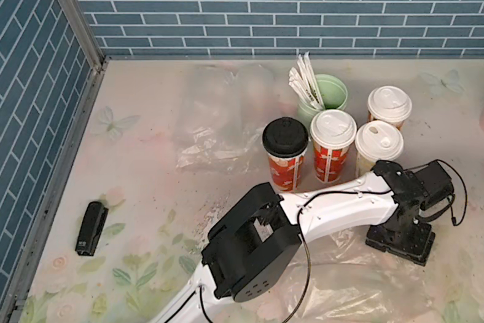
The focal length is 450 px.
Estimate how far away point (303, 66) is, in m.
0.956
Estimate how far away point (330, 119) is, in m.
0.886
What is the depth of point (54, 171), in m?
1.061
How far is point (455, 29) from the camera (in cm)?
120.4
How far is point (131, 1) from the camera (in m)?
1.128
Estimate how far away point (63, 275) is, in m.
0.874
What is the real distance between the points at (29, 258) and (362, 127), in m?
0.733
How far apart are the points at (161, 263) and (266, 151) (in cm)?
30.1
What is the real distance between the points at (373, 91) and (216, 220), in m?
0.419
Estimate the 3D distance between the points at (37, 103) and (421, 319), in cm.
89.7
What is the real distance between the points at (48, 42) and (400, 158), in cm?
82.7
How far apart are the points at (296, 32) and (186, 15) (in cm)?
29.1
